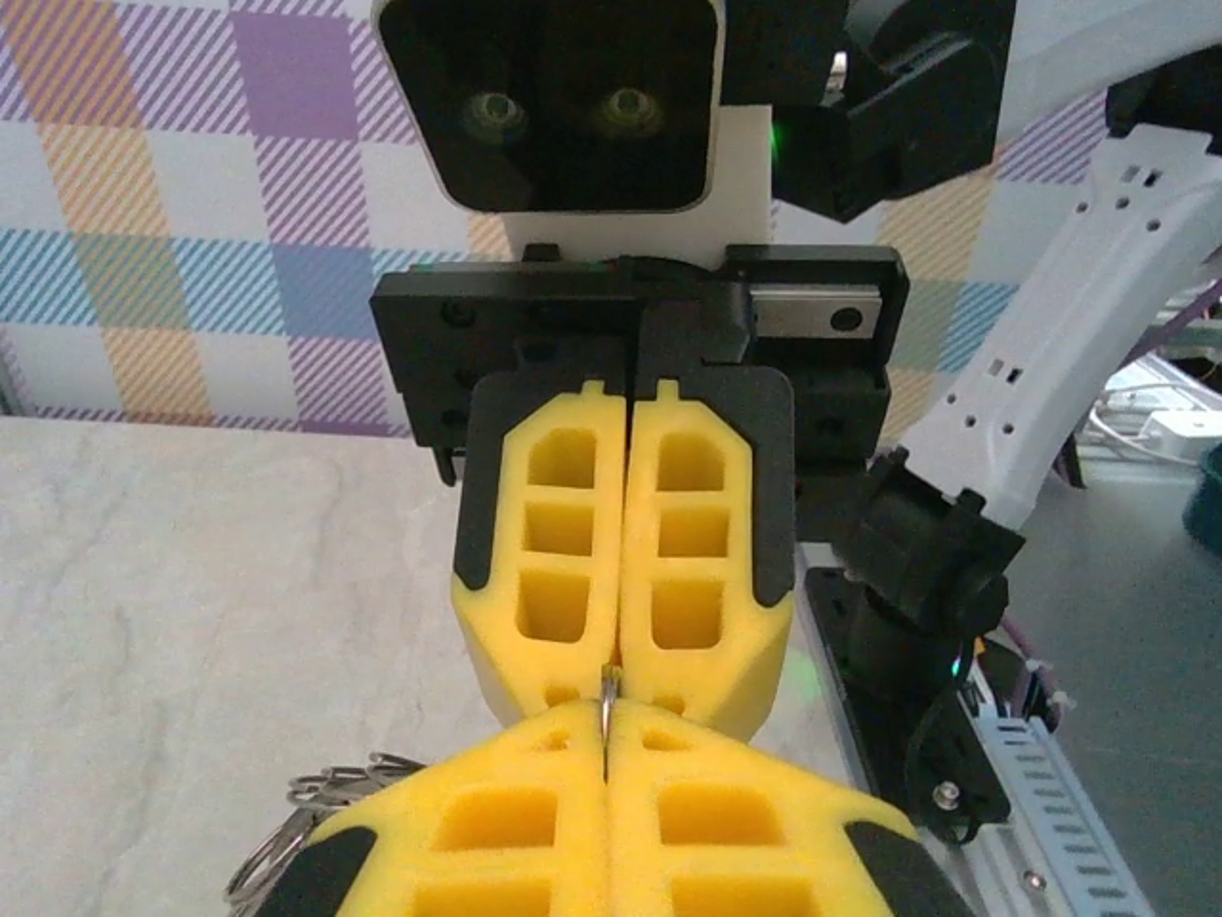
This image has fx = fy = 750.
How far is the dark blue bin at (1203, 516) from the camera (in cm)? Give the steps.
True size ≈ 7.1 cm
Opposite edges: (1202, 459), (1202, 545)
Size in the image = 545 − 459 = 86 px
Depth = focal length × true size / size in the image = 750 × 7.1 / 86 = 61.9 cm
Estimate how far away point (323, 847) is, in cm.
6.0
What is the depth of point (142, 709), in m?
0.42
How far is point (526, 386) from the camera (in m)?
0.12
